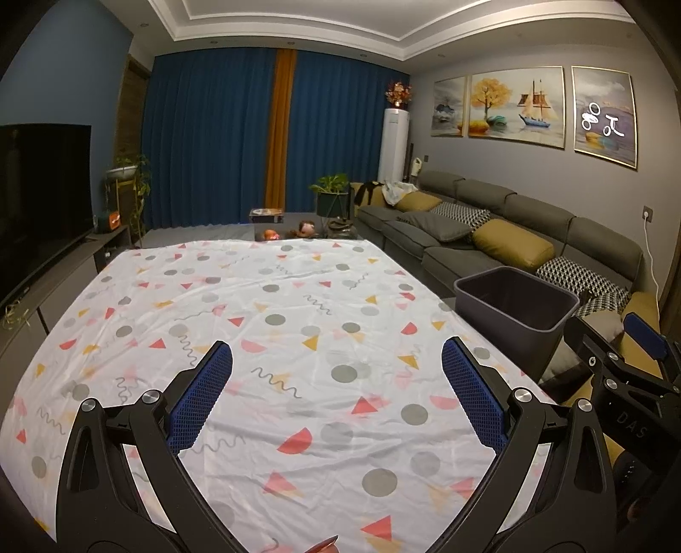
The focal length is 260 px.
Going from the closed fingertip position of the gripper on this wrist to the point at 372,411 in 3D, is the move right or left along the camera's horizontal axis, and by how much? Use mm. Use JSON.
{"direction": "right", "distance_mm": 39}

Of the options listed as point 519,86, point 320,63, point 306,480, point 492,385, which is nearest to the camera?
point 492,385

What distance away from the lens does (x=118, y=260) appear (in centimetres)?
51.2

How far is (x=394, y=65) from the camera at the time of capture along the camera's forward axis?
2.74 m

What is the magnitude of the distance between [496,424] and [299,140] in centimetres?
344.5

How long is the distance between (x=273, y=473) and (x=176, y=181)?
341.0 cm

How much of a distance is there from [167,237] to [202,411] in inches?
124.89

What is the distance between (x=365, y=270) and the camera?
60.0 centimetres

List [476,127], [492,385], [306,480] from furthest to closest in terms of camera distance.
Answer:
1. [476,127]
2. [306,480]
3. [492,385]

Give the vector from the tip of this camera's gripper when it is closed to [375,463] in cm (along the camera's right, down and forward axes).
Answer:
(3.6, 14.6, 6.2)

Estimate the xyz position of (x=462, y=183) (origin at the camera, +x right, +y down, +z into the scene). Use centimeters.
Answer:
(126.9, -89.1, 230.3)

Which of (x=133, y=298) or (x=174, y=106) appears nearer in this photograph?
(x=133, y=298)

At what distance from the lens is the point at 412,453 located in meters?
0.20

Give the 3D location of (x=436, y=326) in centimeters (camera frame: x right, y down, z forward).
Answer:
(17.0, 9.5, 41.2)

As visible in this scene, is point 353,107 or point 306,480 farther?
point 353,107

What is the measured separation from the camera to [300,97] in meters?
2.75

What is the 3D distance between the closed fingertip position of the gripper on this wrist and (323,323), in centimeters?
27.1

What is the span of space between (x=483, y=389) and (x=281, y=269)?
522 millimetres

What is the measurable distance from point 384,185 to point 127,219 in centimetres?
275.3

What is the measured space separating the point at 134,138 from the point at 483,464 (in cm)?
360.3

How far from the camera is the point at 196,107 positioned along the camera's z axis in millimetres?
2360

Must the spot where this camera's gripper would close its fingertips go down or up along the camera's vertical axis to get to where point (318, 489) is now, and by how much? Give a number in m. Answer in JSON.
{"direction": "down", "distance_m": 0.154}

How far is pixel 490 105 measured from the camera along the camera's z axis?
1.88 m

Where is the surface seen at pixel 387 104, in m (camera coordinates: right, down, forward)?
(0.721, -2.388, 3.113)

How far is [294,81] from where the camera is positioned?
8.649 ft

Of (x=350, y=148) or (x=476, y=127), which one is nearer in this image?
(x=476, y=127)

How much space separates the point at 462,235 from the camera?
1832 mm
